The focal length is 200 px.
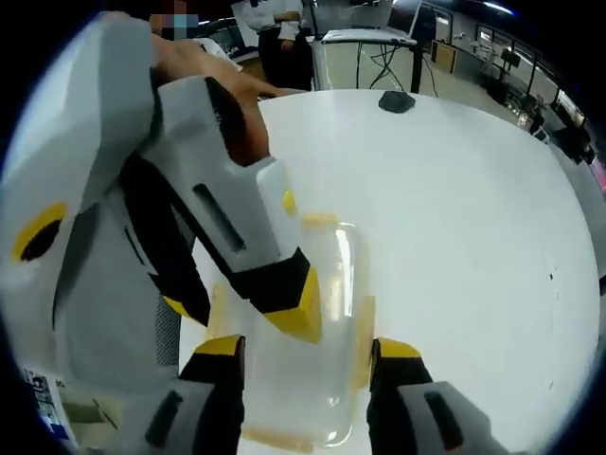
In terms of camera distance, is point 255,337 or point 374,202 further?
point 374,202

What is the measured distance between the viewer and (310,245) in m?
0.225

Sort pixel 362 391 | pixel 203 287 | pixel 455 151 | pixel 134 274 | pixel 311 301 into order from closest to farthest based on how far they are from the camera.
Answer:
1. pixel 311 301
2. pixel 203 287
3. pixel 362 391
4. pixel 134 274
5. pixel 455 151

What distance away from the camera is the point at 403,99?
0.299 m

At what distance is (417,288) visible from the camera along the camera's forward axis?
18.3 cm

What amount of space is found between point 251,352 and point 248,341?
1.2 cm

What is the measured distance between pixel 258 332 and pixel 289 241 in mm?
164

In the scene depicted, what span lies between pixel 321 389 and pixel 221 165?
7.97 inches

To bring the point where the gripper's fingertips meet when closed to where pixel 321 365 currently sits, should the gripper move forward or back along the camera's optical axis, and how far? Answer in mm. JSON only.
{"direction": "forward", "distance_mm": 40}

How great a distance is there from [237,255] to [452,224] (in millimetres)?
255

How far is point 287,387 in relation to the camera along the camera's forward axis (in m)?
0.162

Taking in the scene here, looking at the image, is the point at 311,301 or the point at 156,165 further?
the point at 311,301

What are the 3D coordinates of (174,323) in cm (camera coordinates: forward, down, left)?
(23.2, 12.3, 19.2)

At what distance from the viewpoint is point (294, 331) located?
87 millimetres

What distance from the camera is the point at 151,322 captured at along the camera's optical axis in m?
0.202

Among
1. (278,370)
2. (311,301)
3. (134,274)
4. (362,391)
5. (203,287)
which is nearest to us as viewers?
(311,301)

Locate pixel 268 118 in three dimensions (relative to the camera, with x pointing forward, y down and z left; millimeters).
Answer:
(365, -262, 77)

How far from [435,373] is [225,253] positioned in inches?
8.77

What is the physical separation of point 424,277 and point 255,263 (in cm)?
19.2

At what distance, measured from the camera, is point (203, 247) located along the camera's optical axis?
9.81 inches

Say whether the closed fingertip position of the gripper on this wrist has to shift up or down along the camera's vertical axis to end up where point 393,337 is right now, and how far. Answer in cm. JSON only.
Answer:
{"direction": "down", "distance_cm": 4.1}

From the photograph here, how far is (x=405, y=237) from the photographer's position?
0.685 feet

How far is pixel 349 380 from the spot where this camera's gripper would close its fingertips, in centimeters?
9.2

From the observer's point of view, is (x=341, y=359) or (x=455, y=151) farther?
(x=455, y=151)

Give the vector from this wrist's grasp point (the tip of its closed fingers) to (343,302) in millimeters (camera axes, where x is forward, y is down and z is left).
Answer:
(64, 7, -28)

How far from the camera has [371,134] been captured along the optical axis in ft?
0.963

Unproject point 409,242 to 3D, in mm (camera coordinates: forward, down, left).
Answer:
(206, 1, -120)
